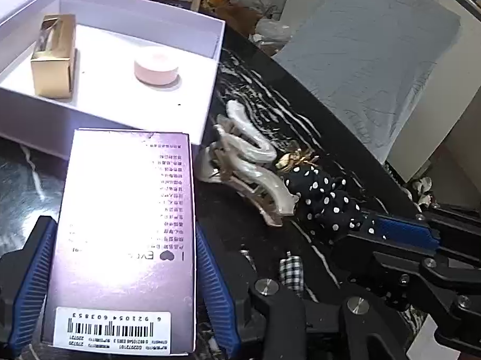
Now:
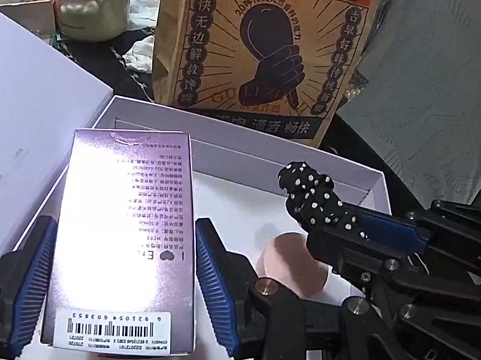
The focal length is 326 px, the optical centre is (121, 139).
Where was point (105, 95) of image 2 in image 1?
out of view
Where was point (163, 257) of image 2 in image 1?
moved
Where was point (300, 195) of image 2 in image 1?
moved
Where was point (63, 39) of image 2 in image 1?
out of view
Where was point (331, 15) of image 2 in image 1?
out of view
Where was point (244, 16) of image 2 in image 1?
out of view
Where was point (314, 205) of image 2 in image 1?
moved
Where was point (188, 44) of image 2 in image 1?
out of view
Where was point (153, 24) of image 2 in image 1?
out of view
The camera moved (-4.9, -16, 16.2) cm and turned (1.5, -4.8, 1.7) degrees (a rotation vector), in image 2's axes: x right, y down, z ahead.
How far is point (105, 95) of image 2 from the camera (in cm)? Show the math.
Match in image 1: out of view, so can't triangulate
Estimated depth ≈ 23.2 cm
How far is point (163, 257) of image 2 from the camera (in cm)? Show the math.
Match in image 1: it moved, so can't triangulate
Estimated depth ≈ 10.6 cm
